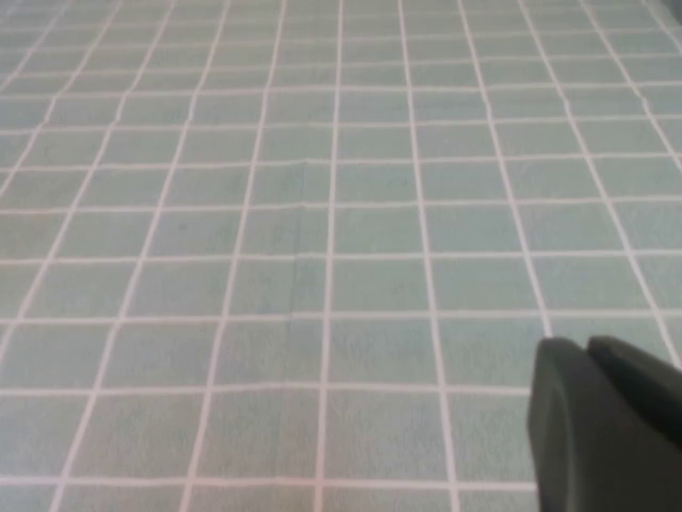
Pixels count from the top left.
- Is pixel 173,194 at less than 70 cm from the camera? Return a boolean.
- True
- Would you say pixel 205,122 or pixel 512,282 is farther from the camera? Answer in a sentence.
- Of pixel 205,122 and pixel 512,282, the one sitting further away is pixel 205,122.
- please estimate depth for pixel 225,158
Answer in a sentence.
- The scene depth at pixel 225,158 is 40.8 cm.
- Depth reading at pixel 240,283? Answer in a sentence.
- Looking through the camera, pixel 240,283 is about 32.7 cm away.
- Estimate the distance from the camera to pixel 32,250. Answer in a sentence.
- Along the camera's viewing axis, pixel 32,250 is 35.3 cm out.
- What depth would a depth sensor at the camera report for pixel 364,237? Answer in a sentence.
- In this image, the depth of pixel 364,237 is roughly 34.8 cm.
